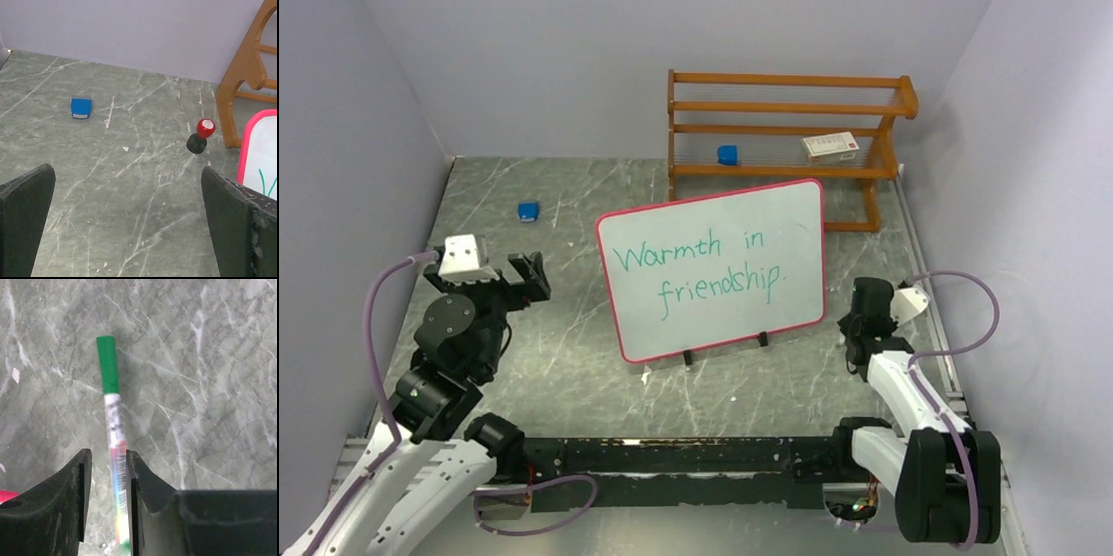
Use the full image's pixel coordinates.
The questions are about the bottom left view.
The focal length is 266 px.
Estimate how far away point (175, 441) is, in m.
0.177
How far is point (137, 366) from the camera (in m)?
0.181
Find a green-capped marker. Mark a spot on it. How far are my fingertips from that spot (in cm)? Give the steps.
Where the fingertips would meet: at (109, 457), depth ≈ 14.9 cm
Green-capped marker: at (112, 419), depth ≈ 17.6 cm
Forward = object depth - fingertip depth = 17.6 - 14.9 = 2.7 cm
Right of the fingertips ≈ 0.1 cm
Down from the fingertips ≈ -2.2 cm
Straight-line distance = sqrt(forward^2 + right^2 + down^2) = sqrt(2.7^2 + 0.1^2 + (-2.2)^2) = 3.5 cm
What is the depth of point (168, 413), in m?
0.177
